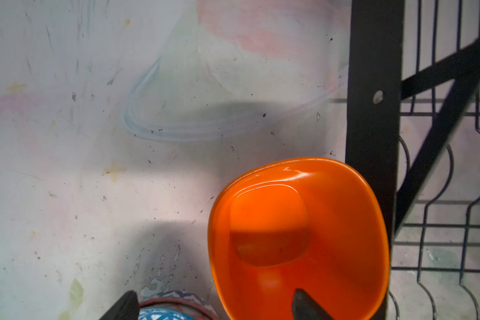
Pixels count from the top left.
**how far forward along the tool axis is the orange bowl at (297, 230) relative to the finger tips
Measure in centimetres. Reply in plain English.**
The forward offset of the orange bowl from the gripper's fingertips along the gripper's axis is 9.3 centimetres.

**Horizontal alignment with the orange bowl requires moving which way, left or right? Reply in plain English.**
To bring the tool in line with the orange bowl, nudge it right.

